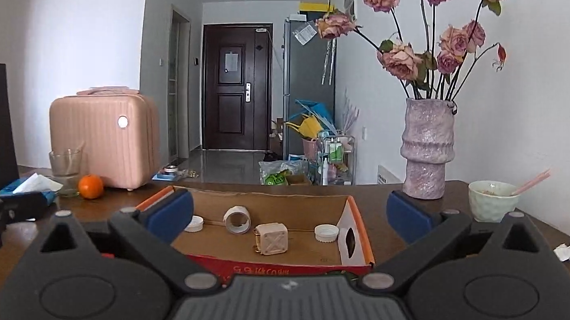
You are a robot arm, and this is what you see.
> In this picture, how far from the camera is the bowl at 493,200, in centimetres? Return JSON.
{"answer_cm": 45.4}
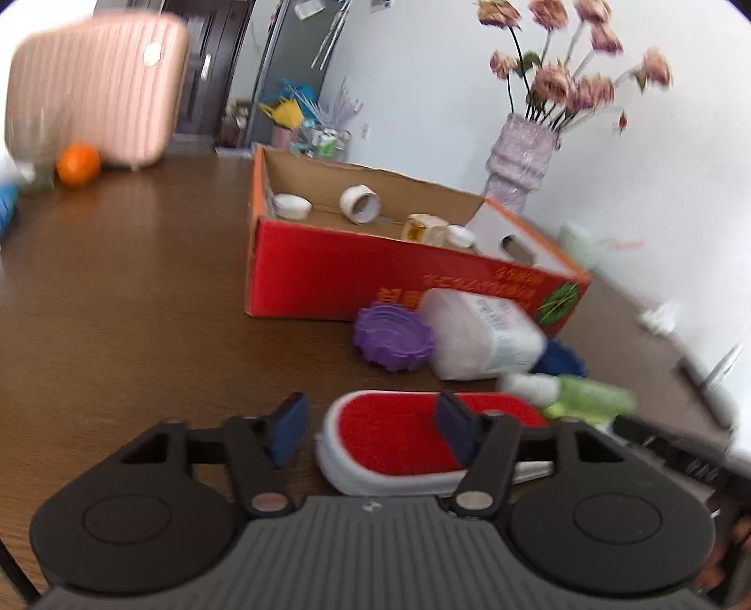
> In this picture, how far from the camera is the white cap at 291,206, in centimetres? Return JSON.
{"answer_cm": 36.8}
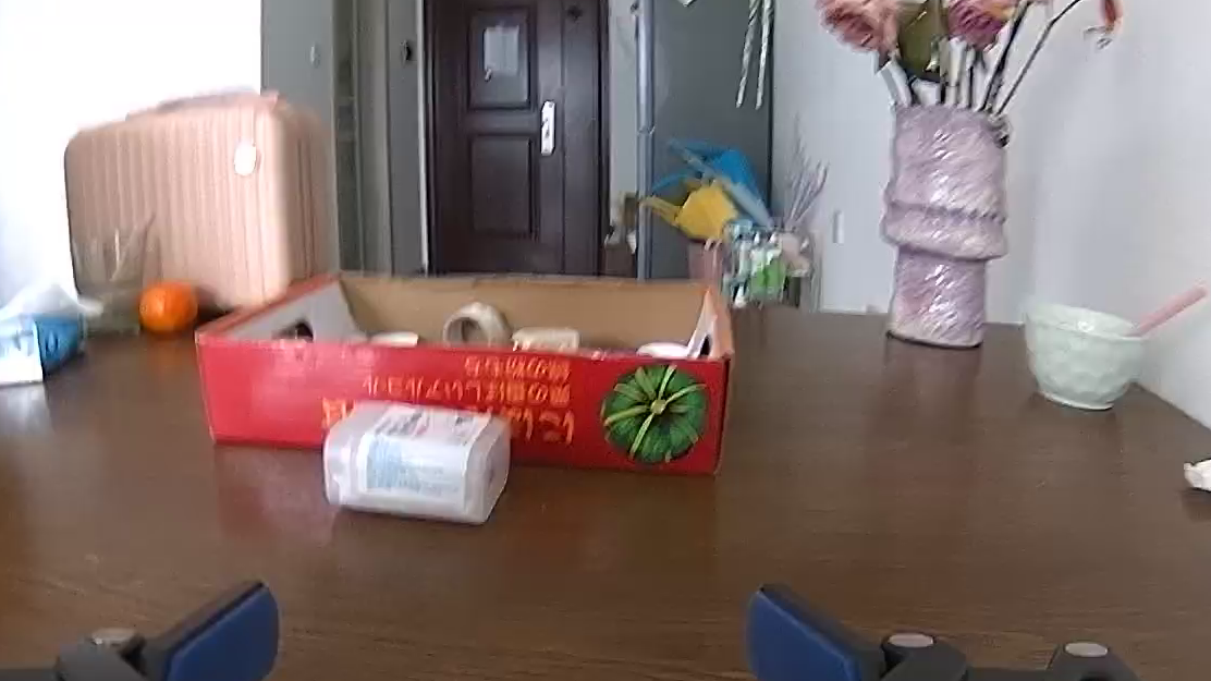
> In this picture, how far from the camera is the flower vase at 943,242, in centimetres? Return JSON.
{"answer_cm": 69.1}
